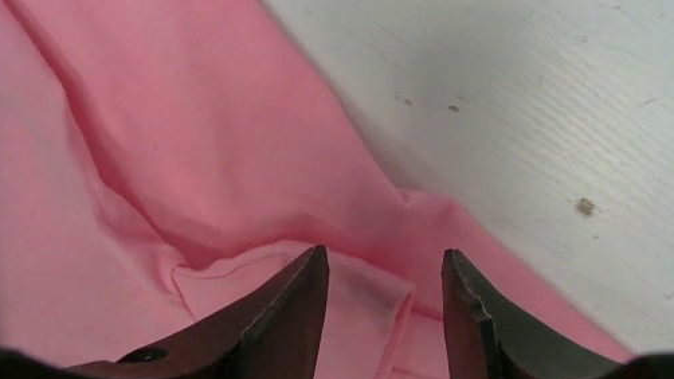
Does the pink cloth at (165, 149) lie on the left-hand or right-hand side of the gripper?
left
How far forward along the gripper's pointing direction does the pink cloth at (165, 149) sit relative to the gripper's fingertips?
4.8 centimeters or so.
